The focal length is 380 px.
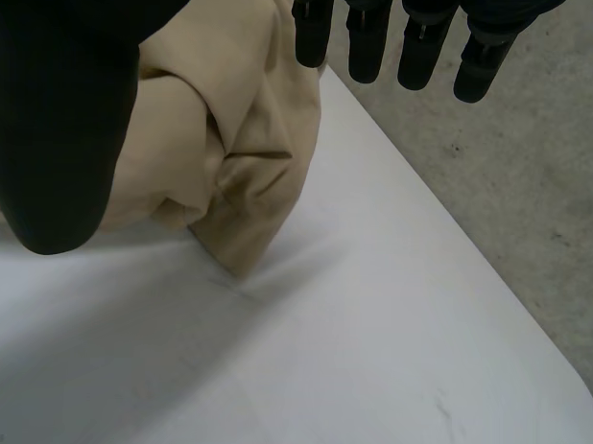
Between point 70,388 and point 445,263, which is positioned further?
point 445,263

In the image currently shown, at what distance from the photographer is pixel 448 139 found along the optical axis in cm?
63.5

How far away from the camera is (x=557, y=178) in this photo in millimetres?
563

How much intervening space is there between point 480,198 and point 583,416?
1.101 feet

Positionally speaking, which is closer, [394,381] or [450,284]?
[394,381]

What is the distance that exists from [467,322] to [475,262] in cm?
17.4

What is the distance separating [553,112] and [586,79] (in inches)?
2.17

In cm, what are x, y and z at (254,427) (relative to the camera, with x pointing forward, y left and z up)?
(21.0, 2.3, -11.4)

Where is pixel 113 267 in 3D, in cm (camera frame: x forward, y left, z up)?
(21.2, 10.3, -2.5)

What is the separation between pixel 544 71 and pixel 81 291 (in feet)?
2.10

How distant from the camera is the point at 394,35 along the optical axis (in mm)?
643

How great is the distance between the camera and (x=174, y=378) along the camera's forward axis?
198mm

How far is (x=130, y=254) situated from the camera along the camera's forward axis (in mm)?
223

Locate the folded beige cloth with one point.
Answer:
(232, 152)

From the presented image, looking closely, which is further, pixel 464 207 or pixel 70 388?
pixel 464 207

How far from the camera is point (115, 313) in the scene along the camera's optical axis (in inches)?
7.82

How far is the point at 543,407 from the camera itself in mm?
452

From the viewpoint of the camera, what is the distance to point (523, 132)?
574 millimetres
